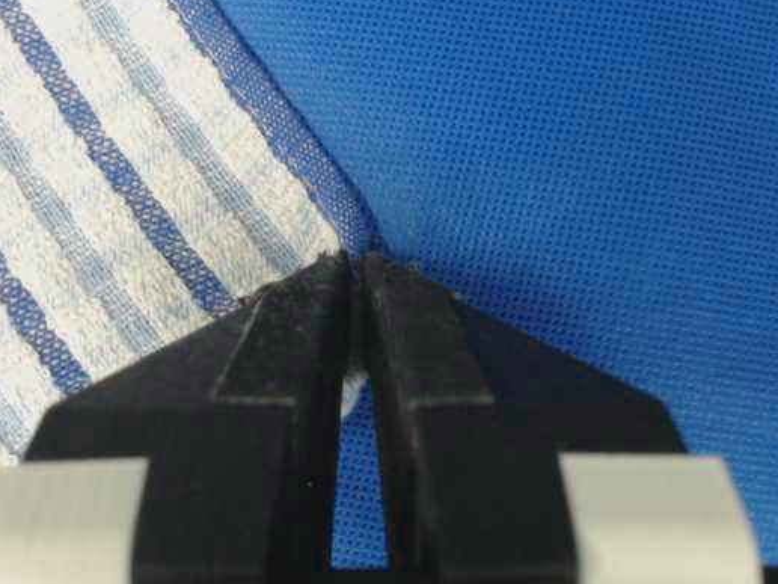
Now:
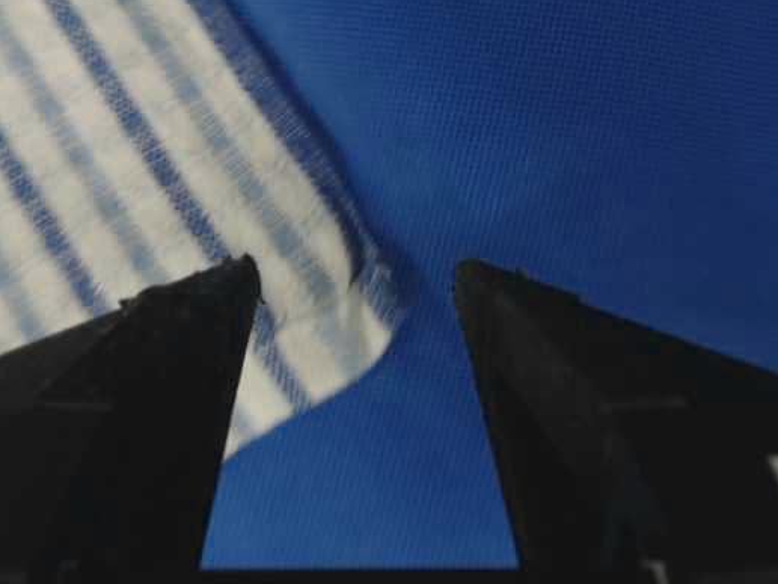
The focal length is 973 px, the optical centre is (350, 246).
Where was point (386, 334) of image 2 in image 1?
hidden
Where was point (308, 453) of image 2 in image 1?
hidden
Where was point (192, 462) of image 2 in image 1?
on the gripper
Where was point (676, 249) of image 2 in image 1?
[732, 265]
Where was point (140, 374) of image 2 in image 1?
on the gripper
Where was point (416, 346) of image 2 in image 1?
hidden
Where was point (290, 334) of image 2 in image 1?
hidden
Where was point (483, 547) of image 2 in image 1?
out of view
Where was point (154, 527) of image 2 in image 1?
on the gripper
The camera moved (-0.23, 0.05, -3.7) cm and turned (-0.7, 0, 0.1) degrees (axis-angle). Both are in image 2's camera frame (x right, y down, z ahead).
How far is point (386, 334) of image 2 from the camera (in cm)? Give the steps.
Match in image 1: hidden, so can't triangulate
Estimated depth ~ 21.3 cm
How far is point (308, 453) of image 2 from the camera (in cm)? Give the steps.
Match in image 1: hidden, so can't triangulate
Estimated depth ~ 21.3 cm
